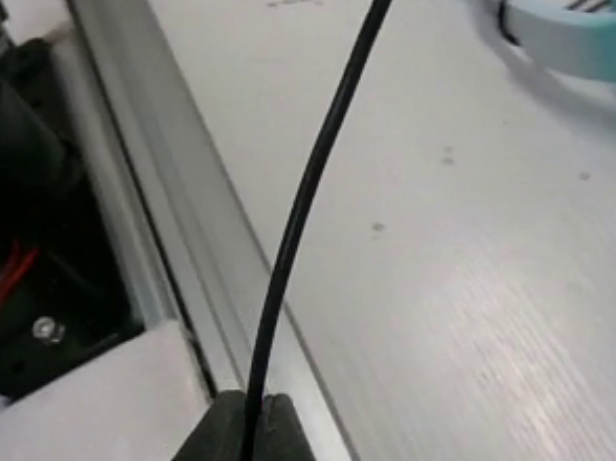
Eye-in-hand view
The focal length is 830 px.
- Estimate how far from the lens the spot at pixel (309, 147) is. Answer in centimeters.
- 35.8 centimeters
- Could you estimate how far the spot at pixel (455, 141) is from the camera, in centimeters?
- 33.5 centimeters
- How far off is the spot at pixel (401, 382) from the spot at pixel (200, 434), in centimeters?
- 18.0 centimeters
